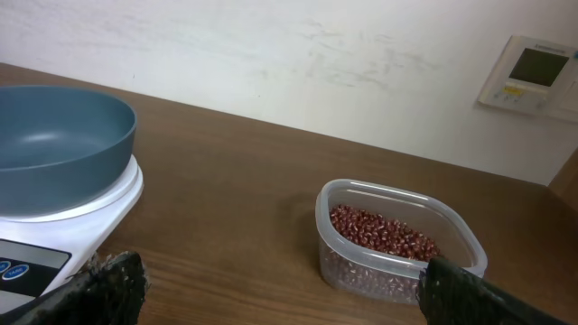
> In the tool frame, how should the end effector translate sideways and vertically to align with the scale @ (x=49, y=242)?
Left by 0.204 meters / down by 0.095 meters.
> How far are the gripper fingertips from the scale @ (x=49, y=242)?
Approximately 0.258 meters.
